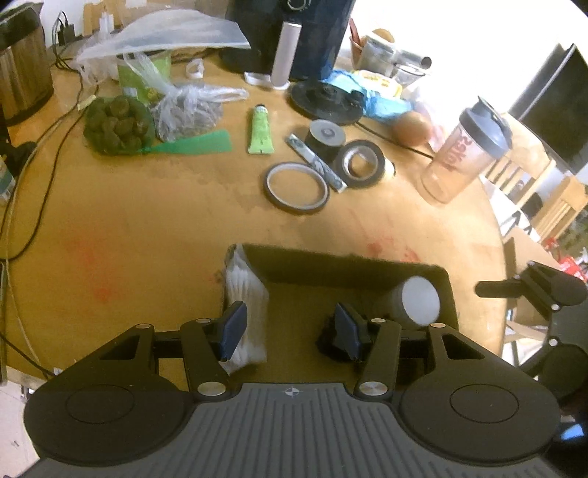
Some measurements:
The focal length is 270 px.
Input: depth of the wooden table at 154,228
[A] 260 mm [B] 416 mm
Output: [A]
Input: Which object lies further away from the lens, the grey lid at 488,132 or the grey cylinder at 287,51?
[A] the grey cylinder [B] the grey lid
Output: [A]
Input: Depth to the green plastic strip at 191,143, please.
[A] 204 mm [B] 127 mm [C] 79 mm [D] 327 mm
Output: [D]
Input: From the camera's point of view, is the surface at 176,232 more than 560 mm away?
[A] Yes [B] No
Output: [B]
Input: Distance of the silver stick packet at 316,162 from the lens?
[A] 359 mm [B] 214 mm [C] 1007 mm [D] 601 mm
Output: [A]
Input: Which one is less deep in the scene, the green tube at 261,129 or the surface at 96,289?
[A] the surface at 96,289 [B] the green tube at 261,129
Output: [A]
